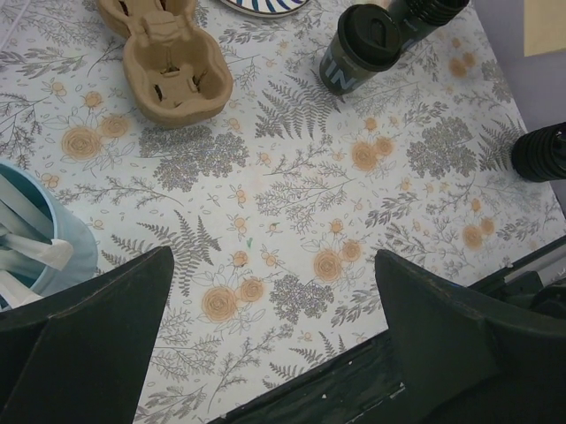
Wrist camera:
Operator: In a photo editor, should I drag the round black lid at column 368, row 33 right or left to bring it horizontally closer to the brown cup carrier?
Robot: left
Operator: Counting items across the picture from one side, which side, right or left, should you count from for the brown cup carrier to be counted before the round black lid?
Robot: left
